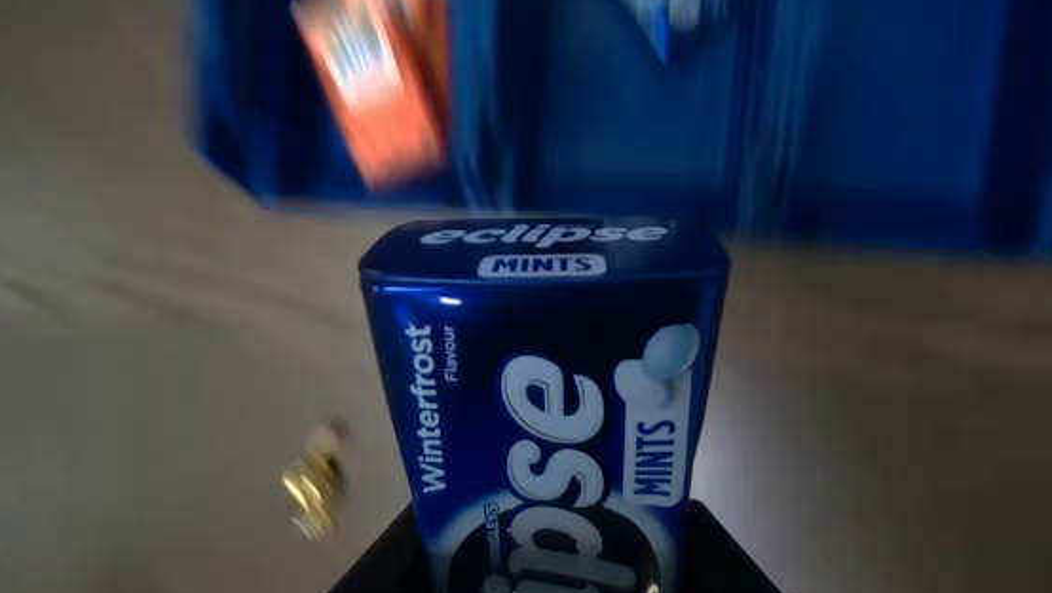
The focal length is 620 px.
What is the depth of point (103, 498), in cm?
31.9
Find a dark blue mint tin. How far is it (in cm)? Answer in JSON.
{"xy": [545, 420], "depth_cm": 6.3}
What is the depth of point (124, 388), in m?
0.312
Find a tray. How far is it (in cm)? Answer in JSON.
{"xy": [916, 175], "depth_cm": 25.0}
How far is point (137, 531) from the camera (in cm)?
31.8
